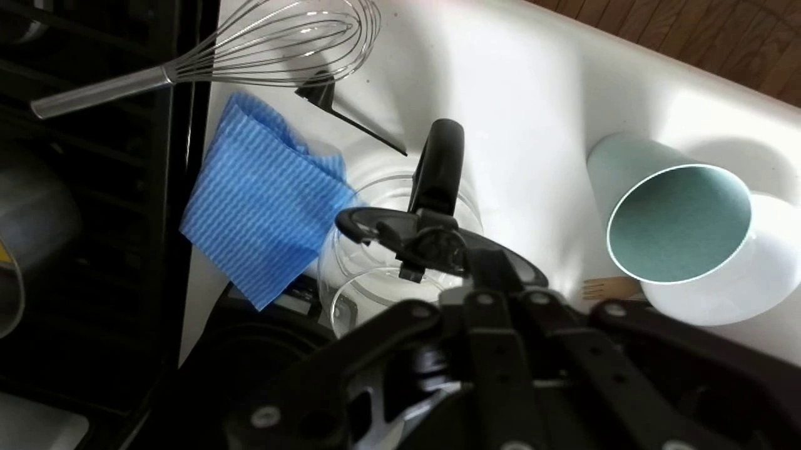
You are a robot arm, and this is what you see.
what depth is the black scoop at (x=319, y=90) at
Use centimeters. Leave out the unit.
40.3
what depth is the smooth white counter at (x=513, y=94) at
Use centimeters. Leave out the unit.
39.7
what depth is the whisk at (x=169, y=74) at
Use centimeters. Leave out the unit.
37.5
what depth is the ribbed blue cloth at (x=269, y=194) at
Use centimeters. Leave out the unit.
46.9
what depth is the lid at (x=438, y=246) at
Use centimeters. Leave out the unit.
23.8
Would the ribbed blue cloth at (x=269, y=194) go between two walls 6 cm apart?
no
